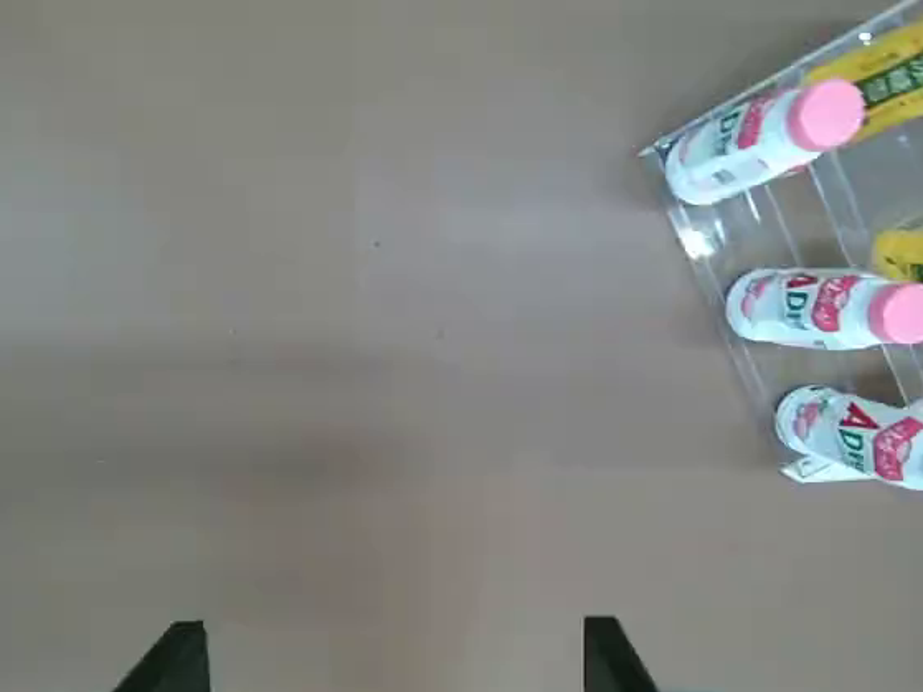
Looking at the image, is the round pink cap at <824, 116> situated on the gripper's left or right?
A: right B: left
A
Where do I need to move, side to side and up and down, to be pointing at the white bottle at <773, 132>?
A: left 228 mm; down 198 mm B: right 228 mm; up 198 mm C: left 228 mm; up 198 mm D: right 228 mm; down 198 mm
B
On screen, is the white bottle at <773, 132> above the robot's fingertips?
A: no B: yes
B
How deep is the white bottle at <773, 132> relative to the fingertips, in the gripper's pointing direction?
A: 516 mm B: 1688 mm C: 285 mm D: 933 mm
C
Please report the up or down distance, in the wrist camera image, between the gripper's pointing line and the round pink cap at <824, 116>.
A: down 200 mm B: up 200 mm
B
